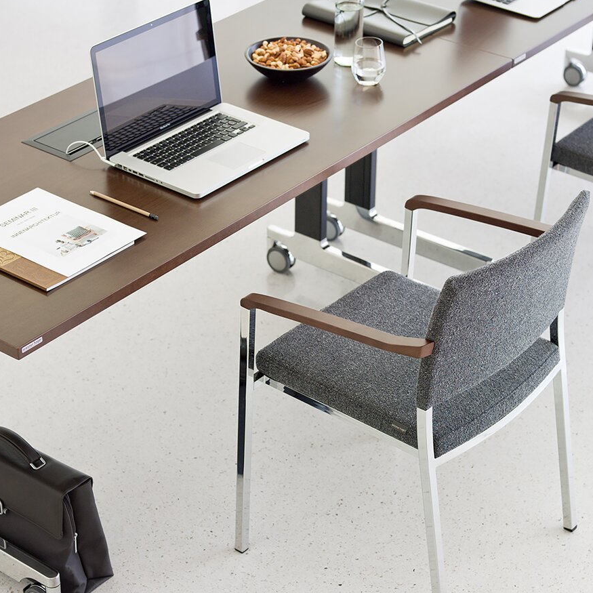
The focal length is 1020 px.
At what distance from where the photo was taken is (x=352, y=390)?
1.93 meters

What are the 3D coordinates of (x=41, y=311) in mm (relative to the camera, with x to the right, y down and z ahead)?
(-433, 25, 1733)

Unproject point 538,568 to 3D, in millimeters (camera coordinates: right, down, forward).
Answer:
(518, 582, 2186)

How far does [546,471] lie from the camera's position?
2431 mm

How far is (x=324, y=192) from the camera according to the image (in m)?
2.89

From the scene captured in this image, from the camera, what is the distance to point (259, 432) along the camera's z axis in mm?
2557

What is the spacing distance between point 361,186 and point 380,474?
102 cm

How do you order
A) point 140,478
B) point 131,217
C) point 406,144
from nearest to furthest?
1. point 131,217
2. point 140,478
3. point 406,144

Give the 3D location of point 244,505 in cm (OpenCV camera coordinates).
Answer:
(-11, 44, 217)

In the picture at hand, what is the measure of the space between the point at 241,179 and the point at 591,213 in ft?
5.51

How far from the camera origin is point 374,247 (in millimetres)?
3250

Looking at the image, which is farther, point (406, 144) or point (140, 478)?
point (406, 144)

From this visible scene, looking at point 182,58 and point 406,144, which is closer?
point 182,58

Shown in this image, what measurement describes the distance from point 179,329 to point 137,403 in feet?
1.10

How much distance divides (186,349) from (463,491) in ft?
2.90

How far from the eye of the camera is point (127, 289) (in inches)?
70.9

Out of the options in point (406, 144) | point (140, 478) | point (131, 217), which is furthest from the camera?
point (406, 144)

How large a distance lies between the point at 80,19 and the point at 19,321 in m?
3.53

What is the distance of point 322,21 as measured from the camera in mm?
2796

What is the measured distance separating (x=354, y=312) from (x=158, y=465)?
66cm

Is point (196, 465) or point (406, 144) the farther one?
point (406, 144)

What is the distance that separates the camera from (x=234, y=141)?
219 centimetres

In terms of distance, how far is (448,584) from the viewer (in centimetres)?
215
